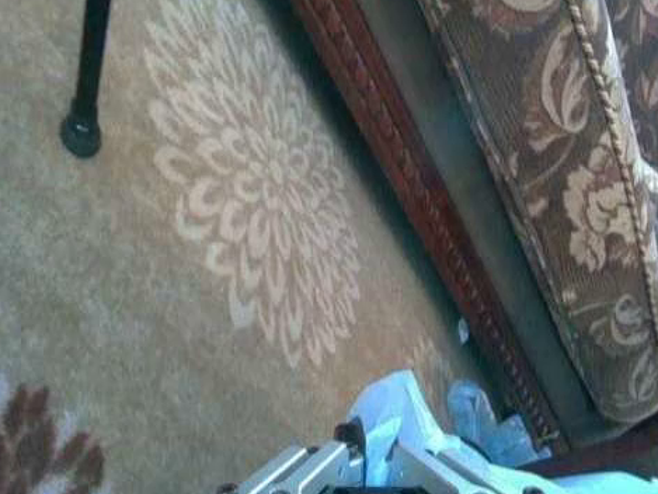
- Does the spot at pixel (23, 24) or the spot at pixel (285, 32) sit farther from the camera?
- The spot at pixel (285, 32).
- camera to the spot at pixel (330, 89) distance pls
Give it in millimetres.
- 953 mm.
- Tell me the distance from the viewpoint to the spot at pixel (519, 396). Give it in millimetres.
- 1161 mm.
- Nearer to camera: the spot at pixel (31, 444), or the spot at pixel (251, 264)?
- The spot at pixel (31, 444).
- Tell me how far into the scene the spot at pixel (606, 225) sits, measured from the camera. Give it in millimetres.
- 788 mm.
